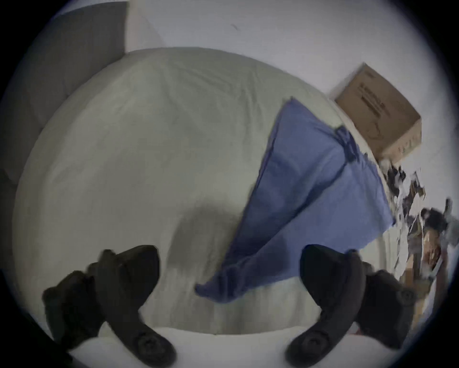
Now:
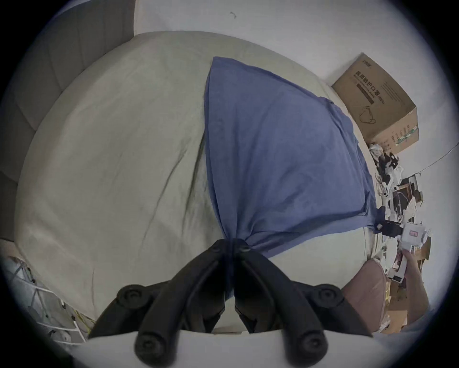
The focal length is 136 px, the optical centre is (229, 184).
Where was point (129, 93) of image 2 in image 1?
[114, 156]
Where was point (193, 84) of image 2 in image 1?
[213, 136]
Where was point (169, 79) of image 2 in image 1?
[175, 128]
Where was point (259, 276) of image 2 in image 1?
on the gripper
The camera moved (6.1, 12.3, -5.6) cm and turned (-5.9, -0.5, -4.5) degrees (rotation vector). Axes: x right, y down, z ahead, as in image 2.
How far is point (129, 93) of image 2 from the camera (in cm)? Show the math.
Same point in image 1: (114, 156)
Lens distortion: too large to triangulate
Depth ≈ 18.1 cm
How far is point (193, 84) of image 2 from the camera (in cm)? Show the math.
Same point in image 1: (213, 136)
Lens distortion: too large to triangulate
Depth ≈ 22.6 cm
